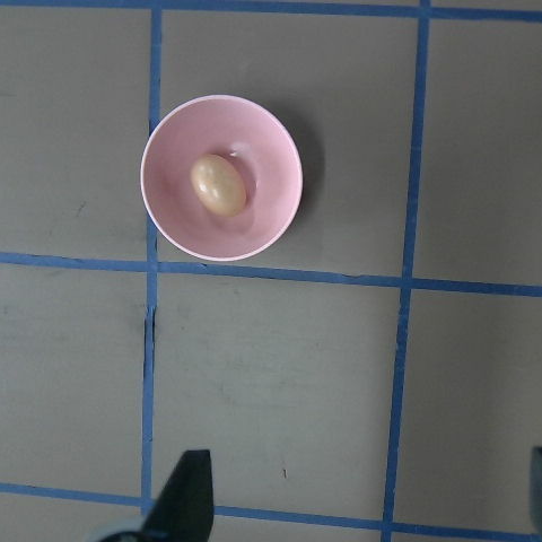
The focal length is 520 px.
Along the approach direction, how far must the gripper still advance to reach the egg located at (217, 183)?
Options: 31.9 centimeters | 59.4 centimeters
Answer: 31.9 centimeters
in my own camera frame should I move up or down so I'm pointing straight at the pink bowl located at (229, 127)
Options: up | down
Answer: up
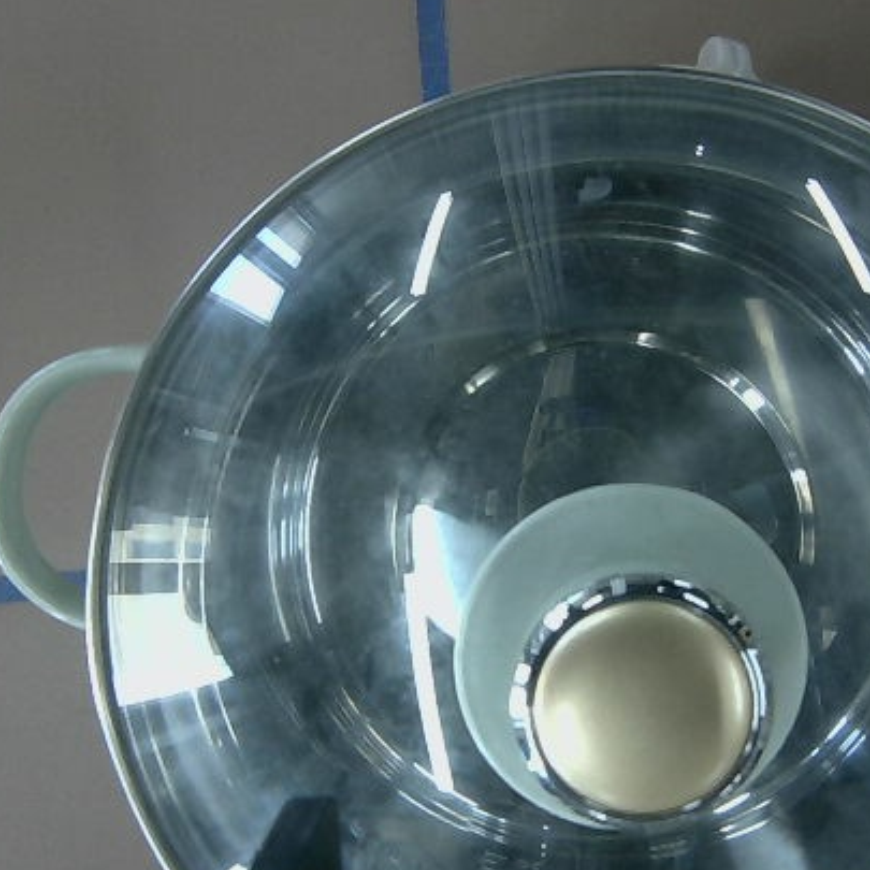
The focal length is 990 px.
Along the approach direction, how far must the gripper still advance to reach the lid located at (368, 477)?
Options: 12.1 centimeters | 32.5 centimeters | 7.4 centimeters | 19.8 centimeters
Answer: 12.1 centimeters
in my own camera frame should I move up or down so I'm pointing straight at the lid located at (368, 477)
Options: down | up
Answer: up
